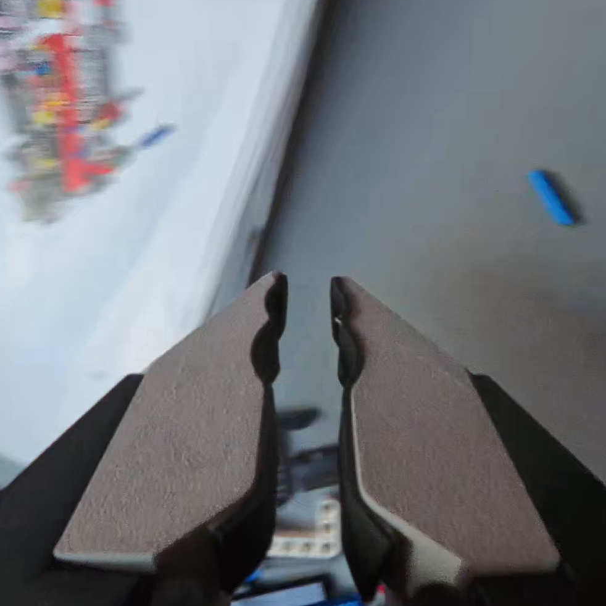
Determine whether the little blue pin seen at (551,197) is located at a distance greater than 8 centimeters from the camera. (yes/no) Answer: Yes.
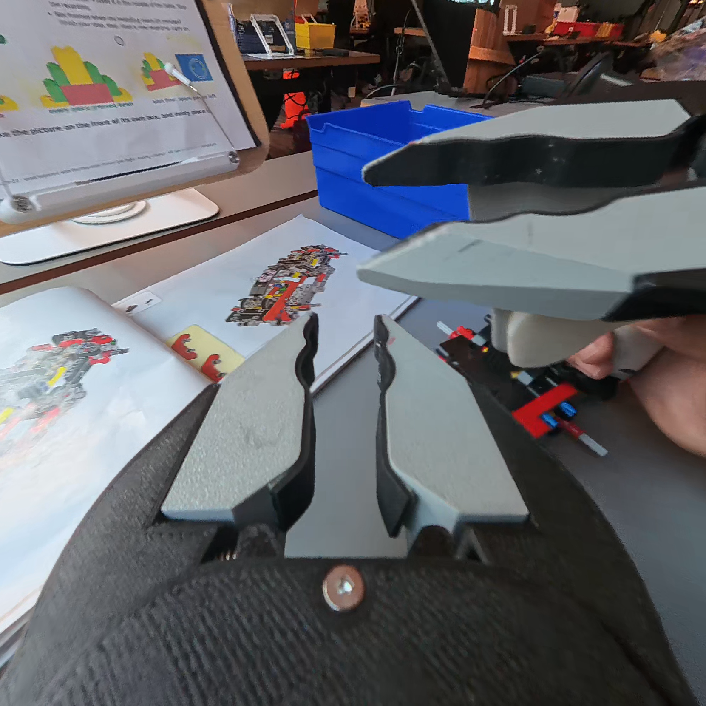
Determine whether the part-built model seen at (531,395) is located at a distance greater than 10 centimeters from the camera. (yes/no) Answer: Yes.
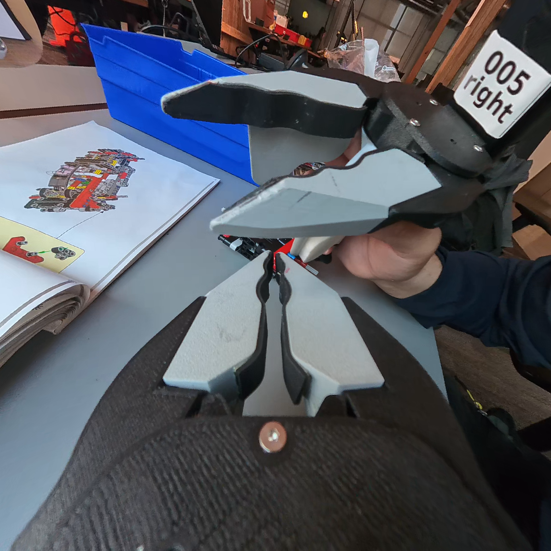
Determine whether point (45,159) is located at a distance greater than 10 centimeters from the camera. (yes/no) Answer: Yes.
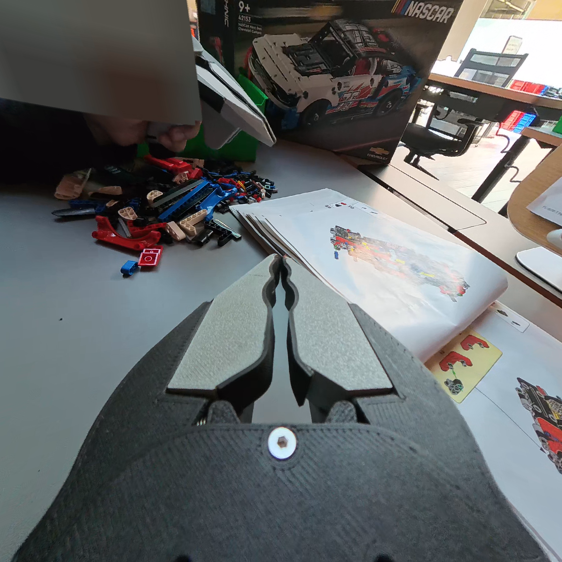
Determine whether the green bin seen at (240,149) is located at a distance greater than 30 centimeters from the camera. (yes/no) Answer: Yes.
